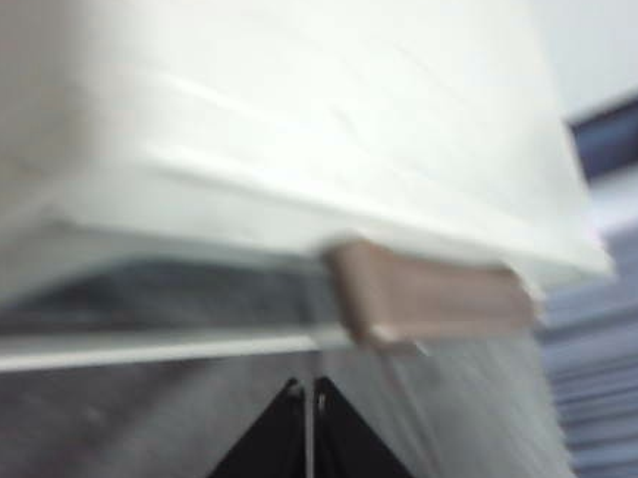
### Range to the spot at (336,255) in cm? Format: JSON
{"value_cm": 16.8}

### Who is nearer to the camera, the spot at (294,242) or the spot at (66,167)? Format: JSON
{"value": "spot at (66,167)"}

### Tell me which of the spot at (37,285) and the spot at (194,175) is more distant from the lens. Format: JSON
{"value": "spot at (37,285)"}

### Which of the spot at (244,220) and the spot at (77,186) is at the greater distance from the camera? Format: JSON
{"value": "spot at (244,220)"}

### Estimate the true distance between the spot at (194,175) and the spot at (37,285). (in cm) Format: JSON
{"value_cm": 6.9}

